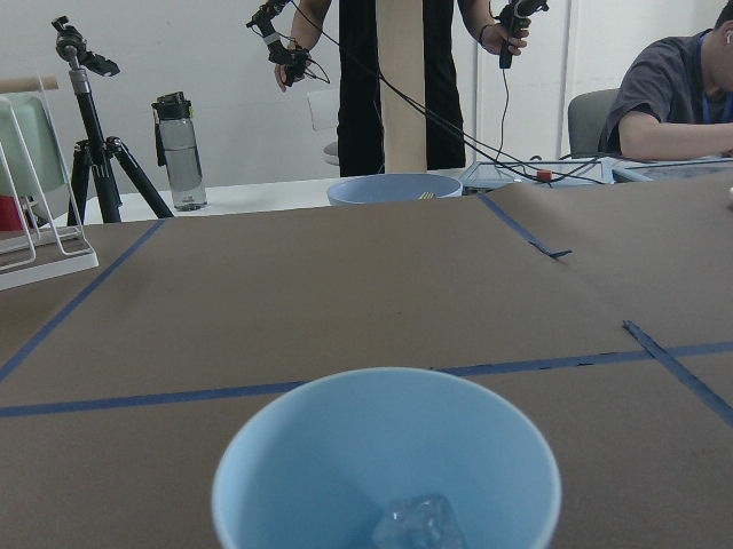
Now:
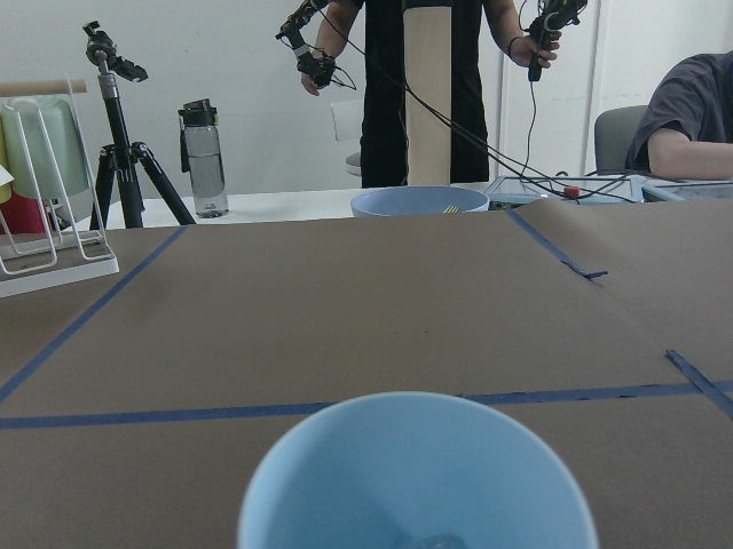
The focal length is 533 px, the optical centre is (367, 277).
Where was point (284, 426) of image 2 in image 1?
[259, 404]
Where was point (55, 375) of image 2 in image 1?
[40, 366]
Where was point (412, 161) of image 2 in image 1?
[388, 150]
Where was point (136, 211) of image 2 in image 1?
[114, 205]
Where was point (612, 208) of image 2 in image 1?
[580, 191]
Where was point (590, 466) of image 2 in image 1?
[549, 427]
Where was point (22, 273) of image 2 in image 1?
[2, 270]
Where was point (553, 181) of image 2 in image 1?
[526, 165]
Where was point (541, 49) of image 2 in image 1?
[511, 37]
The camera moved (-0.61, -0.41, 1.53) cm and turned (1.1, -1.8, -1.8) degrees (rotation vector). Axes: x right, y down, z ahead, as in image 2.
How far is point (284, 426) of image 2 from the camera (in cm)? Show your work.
Same point in image 1: (259, 404)
Lens distortion: small
Without the rotation = (259, 404) rotated by (-1.1, 1.8, 1.8) degrees = (272, 411)
Parallax in y = 411 − 426 = -15 px
Pixels from centre = 411 − 277 = 134 px
Depth = (focal length × move down − pixels from centre × move ahead) ÷ parallax = (533 × (-0.41) − 134 × 1.53) ÷ (-15) = (-218.53 − 205.02) ÷ (-15) = -423.55 ÷ (-15) = 28.2 cm
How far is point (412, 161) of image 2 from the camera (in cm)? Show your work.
Same point in image 1: (388, 150)
Lens distortion: small
Without the rotation = (388, 150) rotated by (-1.1, 1.8, 1.8) degrees = (408, 162)
Parallax in x = 408 − 412 = -4 px, too small to triangulate
Depth ≈ 121.3 cm
